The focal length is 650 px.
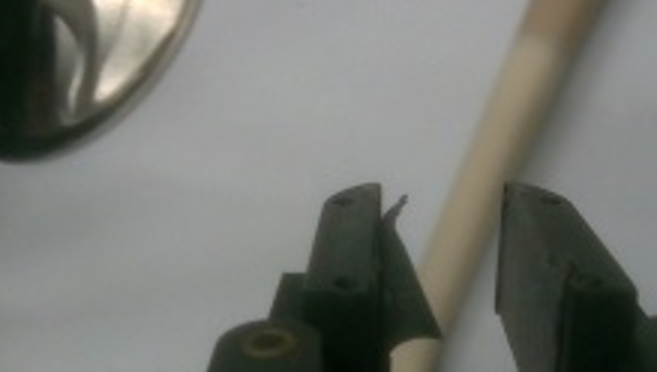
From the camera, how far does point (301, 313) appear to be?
7.8cm

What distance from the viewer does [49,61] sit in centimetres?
27.5

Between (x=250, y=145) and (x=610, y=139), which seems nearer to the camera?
(x=610, y=139)

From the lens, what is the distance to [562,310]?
0.07 metres

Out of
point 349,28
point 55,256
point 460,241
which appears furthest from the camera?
point 55,256

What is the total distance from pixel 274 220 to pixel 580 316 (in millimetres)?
151

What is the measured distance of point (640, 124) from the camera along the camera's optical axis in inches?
6.71

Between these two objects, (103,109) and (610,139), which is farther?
(103,109)

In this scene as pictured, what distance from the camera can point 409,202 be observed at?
195 mm

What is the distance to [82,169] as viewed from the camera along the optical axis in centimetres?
25.9

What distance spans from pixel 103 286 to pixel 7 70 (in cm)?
10.8

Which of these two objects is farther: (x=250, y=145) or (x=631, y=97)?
(x=250, y=145)

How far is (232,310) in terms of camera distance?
21.3 cm

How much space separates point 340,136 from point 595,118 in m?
0.08

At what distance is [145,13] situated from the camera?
26.2 cm

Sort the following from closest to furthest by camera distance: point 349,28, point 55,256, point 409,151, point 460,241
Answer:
point 460,241 < point 409,151 < point 349,28 < point 55,256

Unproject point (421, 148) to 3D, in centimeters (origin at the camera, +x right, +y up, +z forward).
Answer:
(2.9, 1.1, 19.8)

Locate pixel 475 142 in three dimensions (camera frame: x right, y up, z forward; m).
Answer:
(0.041, 0.012, 0.177)

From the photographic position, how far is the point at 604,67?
17.9cm

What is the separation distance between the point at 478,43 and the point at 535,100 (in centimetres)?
3.4

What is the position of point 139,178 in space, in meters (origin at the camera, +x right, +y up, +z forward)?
(-0.068, 0.003, 0.245)

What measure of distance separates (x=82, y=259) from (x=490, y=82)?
0.16m

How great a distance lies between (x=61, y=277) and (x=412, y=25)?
6.22 inches
